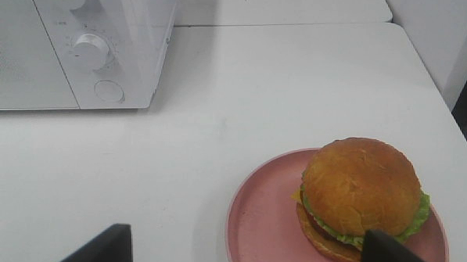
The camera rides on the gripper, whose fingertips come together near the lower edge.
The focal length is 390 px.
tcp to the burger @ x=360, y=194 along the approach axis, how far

18.5 centimeters

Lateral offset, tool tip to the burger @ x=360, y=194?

9.4 centimeters to the right

